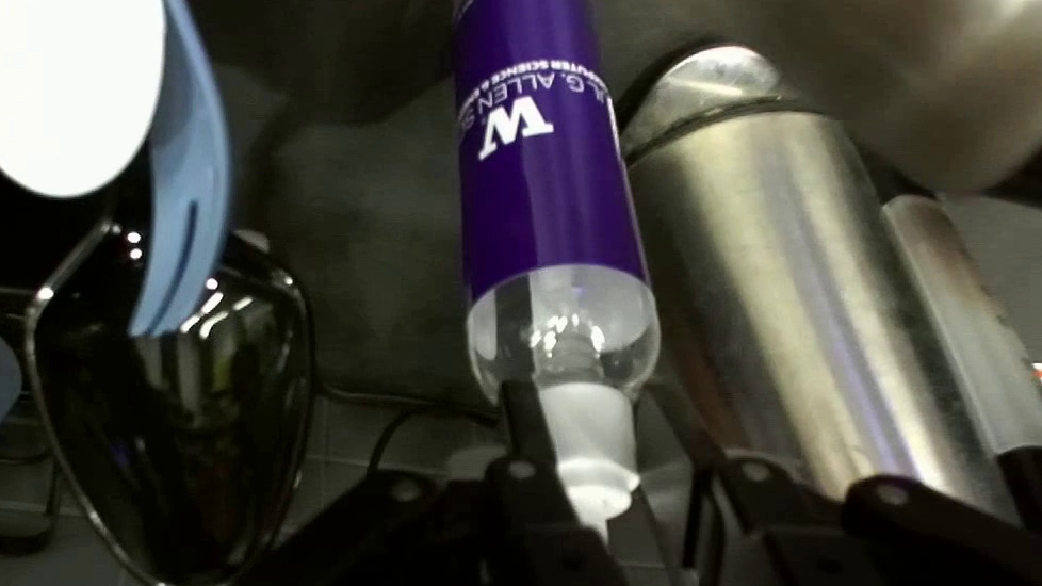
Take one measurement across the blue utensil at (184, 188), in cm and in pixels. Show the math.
Actual size: about 5.2 cm
Opposite edges: (176, 328), (195, 27)
Size in pixels = sqrt((195 - 176)^2 + (328 - 27)^2) = 302 px
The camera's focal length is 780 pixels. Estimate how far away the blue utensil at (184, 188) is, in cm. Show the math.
Distance = focal length * actual size / size in pixels = 780 * 5.2 / 302 = 13.4 cm
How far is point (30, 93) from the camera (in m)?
0.13
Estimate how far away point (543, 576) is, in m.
0.09
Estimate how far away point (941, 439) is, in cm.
24.3
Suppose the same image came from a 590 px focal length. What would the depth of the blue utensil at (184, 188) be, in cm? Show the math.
Distance = focal length * actual size / size in pixels = 590 * 5.2 / 302 = 10.2 cm
